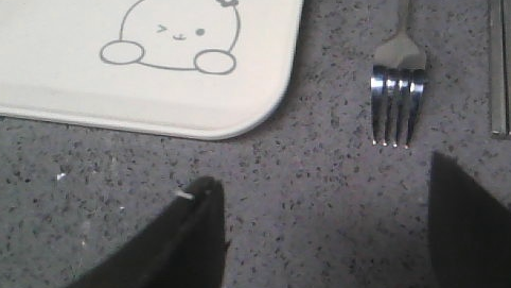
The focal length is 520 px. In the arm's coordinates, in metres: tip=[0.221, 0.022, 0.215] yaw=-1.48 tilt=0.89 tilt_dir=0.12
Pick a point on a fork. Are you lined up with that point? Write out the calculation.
Fork: pixel (399, 71)
Going straight down, the gripper lands at: (341, 283)
Gap right in the image ≈ 0.030 m
Gap up in the image ≈ 0.090 m
Image right, in the arm's axes = (cos(yaw), sin(yaw)) = (cos(-1.48), sin(-1.48)) = (0.091, -0.996)
Image up, in the arm's axes = (-sin(yaw), cos(yaw)) = (0.996, 0.091)
Move = gap right · image right + gap up · image up = 0.030 · (0.091, -0.996) + 0.090 · (0.996, 0.091) = (0.092, -0.022) m
New position = tip + move = (0.221, 0.022) + (0.092, -0.022) = (0.313, 0.000) m
Length of the move = √(0.092² + (-0.022)²) = 0.095 m
Lined up (within 0.02 m)? 0.095 ≥ 0.02, so no
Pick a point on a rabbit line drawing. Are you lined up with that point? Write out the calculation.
Rabbit line drawing: pixel (181, 27)
Going straight down, the gripper lands at: (341, 283)
Gap right in the image ≈ -0.077 m
Gap up in the image ≈ 0.122 m
Image right, in the arm's axes = (cos(yaw), sin(yaw)) = (cos(-1.48), sin(-1.48)) = (0.091, -0.996)
Image up, in the arm's axes = (-sin(yaw), cos(yaw)) = (0.996, 0.091)
Move = gap right · image right + gap up · image up = -0.077 · (0.091, -0.996) + 0.122 · (0.996, 0.091) = (0.115, 0.088) m
New position = tip + move = (0.221, 0.022) + (0.115, 0.088) = (0.336, 0.110) m
Length of the move = √(0.115² + 0.088²) = 0.145 m
Lined up (within 0.02 m)? 0.145 ≥ 0.02, so no
